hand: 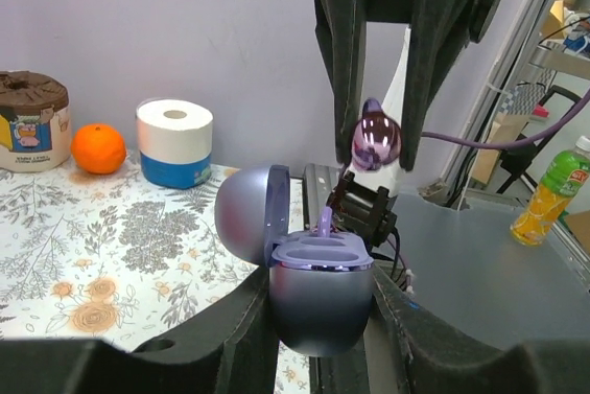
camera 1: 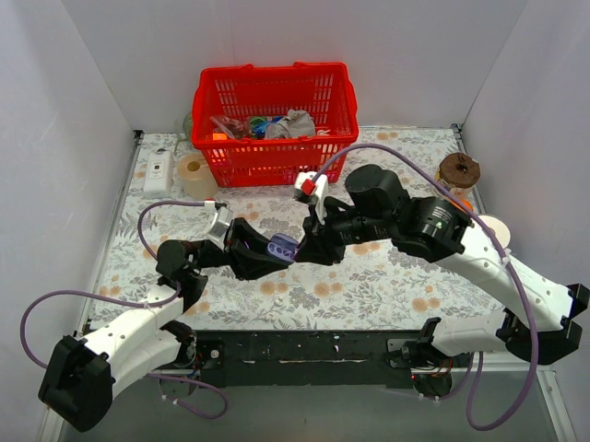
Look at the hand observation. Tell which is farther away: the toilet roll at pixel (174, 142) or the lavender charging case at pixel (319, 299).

the toilet roll

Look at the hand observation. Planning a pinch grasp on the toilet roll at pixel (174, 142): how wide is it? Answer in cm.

11.0 cm

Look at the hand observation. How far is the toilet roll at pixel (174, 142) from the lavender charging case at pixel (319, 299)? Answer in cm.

57.8 cm

